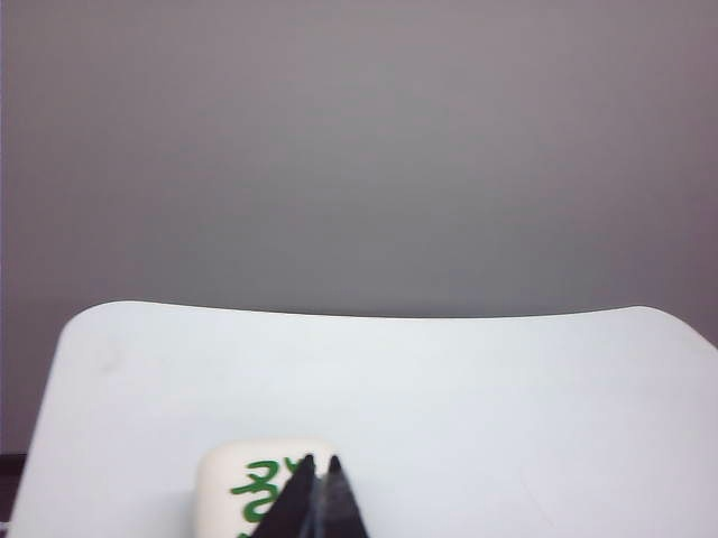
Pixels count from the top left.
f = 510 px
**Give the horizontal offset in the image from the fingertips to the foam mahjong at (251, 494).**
Left 5.3 centimeters

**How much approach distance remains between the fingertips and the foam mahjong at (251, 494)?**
11.2 centimeters

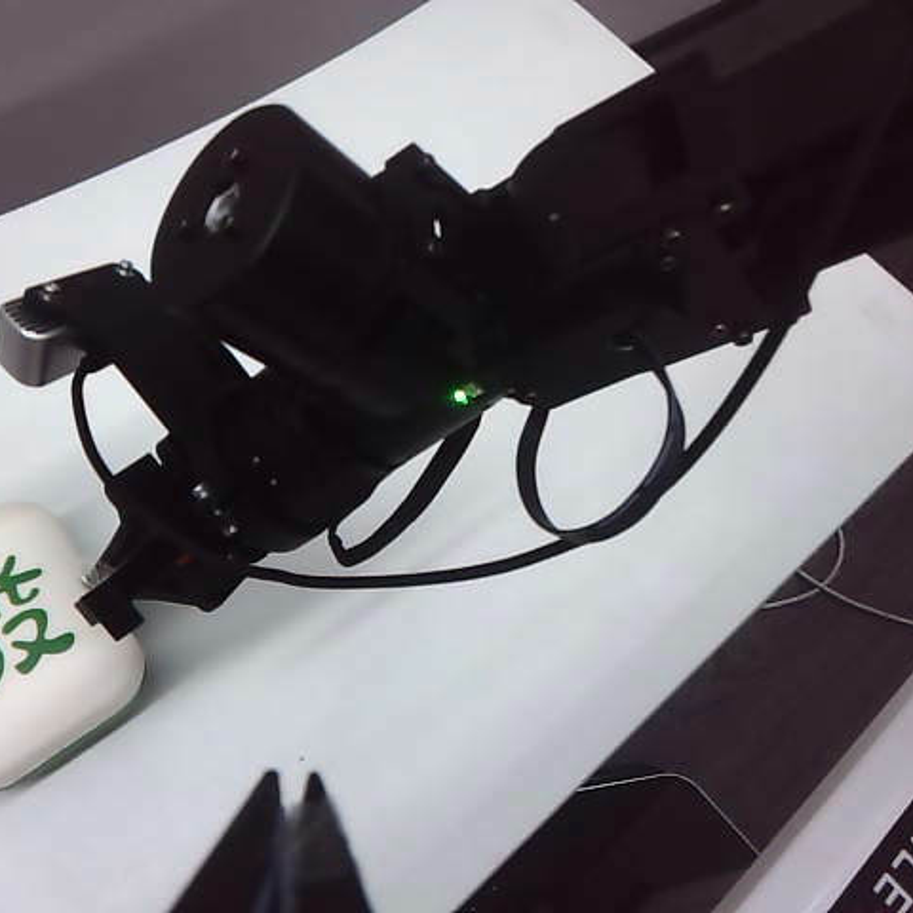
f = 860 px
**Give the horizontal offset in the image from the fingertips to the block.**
Left 13.7 centimeters

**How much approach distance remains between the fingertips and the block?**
20.0 centimeters

